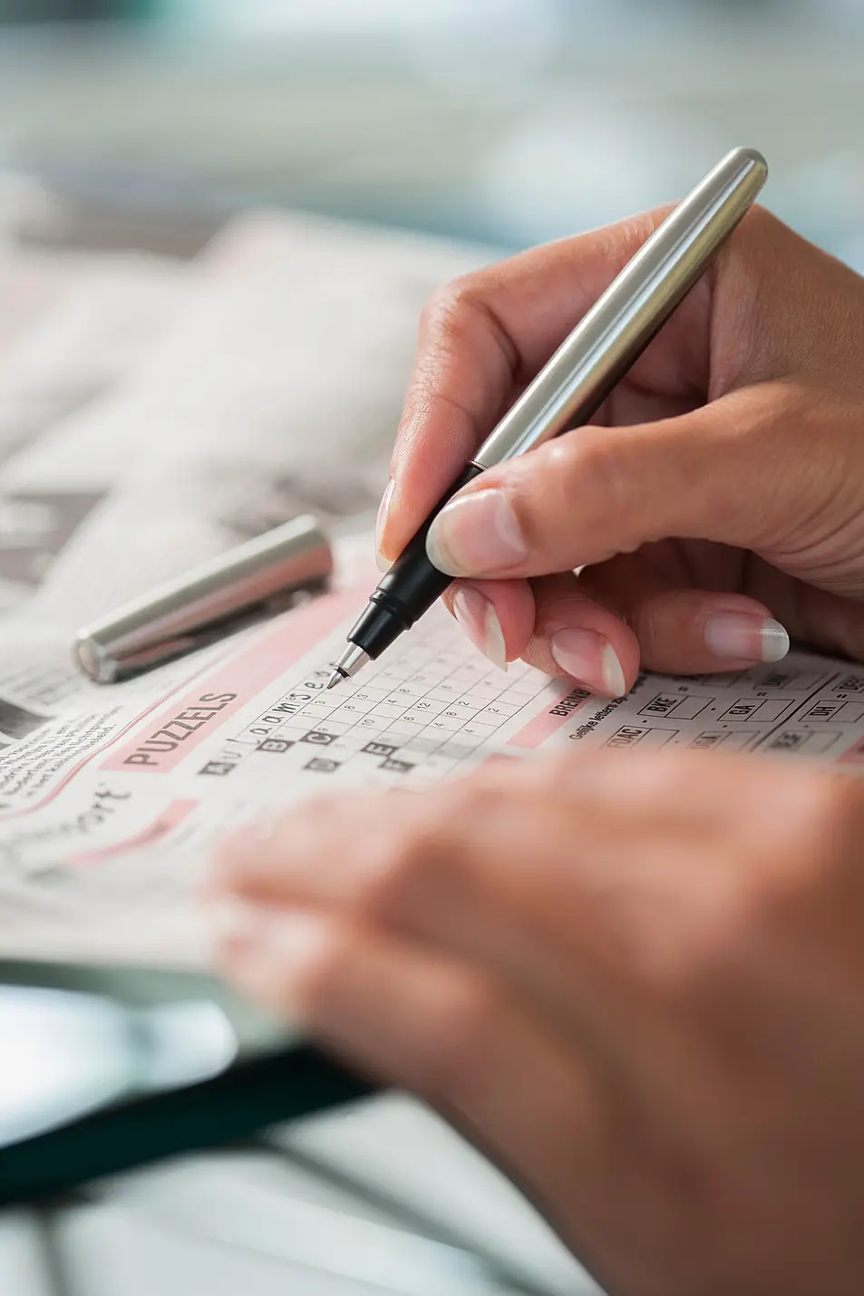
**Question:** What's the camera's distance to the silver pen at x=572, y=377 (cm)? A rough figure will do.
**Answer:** 33cm

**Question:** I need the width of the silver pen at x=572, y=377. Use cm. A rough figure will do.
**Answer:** 1cm

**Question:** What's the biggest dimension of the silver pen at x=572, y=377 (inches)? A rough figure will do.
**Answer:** 5in

